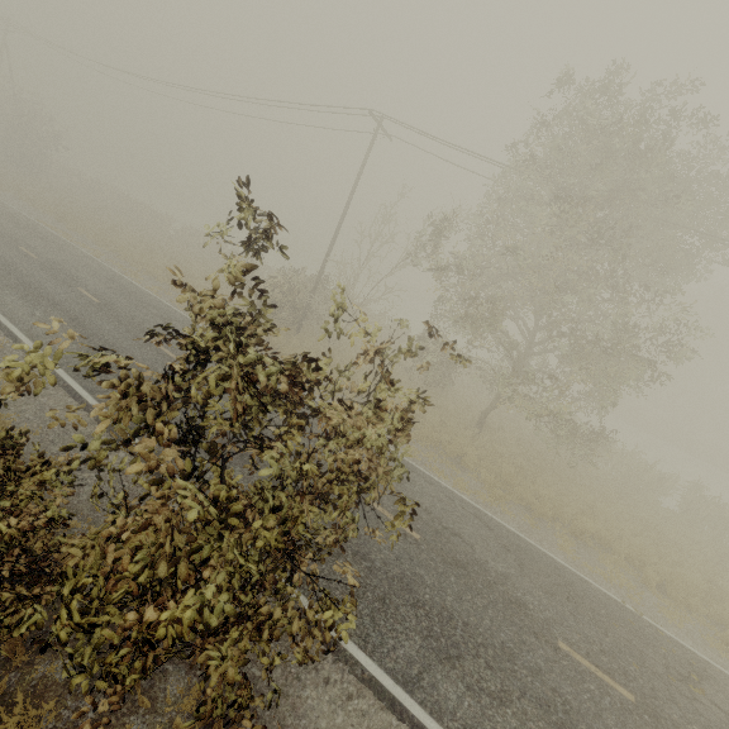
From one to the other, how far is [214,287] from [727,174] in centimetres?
1996

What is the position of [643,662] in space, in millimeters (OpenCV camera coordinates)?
(6221, 6666, 9106)

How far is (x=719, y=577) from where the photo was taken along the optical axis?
599 inches

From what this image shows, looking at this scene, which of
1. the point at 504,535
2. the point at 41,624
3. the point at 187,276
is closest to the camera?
the point at 41,624

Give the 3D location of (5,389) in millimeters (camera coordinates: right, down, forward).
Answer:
(-3204, 223, 3546)

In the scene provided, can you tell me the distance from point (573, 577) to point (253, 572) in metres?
11.2

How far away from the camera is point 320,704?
5944mm

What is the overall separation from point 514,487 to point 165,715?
44.5ft

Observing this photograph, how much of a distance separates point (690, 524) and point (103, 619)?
967 inches

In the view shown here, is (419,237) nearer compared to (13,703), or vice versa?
(13,703)

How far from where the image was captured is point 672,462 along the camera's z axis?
1324 inches

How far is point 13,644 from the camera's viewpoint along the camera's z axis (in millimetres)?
5077

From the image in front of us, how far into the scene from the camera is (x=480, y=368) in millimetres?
21547

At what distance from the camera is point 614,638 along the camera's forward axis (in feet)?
31.1

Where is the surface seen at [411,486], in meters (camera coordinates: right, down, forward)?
(1.43, 3.73, 12.31)

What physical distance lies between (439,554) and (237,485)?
680cm

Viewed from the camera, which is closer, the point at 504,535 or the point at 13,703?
the point at 13,703

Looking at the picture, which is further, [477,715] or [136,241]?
[136,241]

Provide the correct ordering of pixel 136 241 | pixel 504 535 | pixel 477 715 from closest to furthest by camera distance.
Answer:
pixel 477 715
pixel 504 535
pixel 136 241

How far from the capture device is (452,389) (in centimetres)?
2427

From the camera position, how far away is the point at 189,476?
133 inches

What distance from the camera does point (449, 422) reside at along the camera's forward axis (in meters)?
19.1
